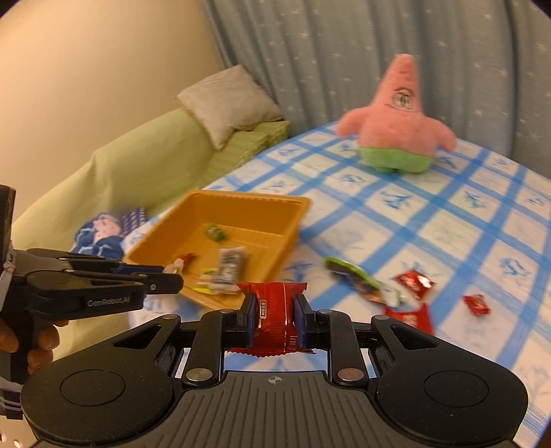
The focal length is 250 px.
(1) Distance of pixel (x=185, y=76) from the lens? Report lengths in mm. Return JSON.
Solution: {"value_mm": 1398}
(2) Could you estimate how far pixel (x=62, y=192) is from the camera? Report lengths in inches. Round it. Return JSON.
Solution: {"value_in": 41}
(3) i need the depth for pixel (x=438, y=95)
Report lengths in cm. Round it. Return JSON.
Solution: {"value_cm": 64}
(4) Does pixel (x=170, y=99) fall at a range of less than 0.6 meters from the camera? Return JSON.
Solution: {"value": false}
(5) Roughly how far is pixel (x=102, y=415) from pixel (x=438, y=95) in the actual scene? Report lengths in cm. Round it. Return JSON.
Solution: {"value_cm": 94}
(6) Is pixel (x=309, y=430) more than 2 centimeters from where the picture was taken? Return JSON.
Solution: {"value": true}
